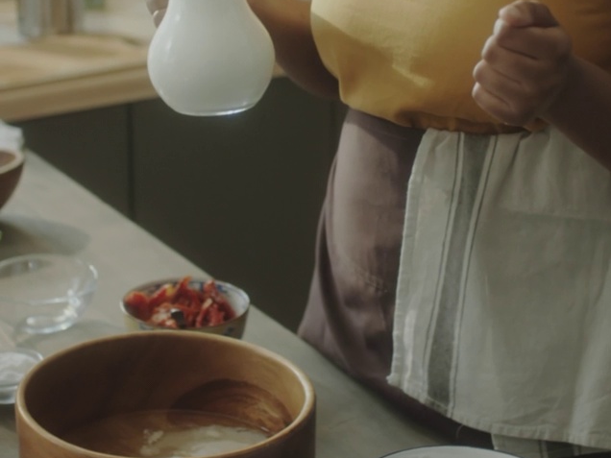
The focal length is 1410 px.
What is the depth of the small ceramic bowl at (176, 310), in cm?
138.9
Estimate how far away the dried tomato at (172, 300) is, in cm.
139.6
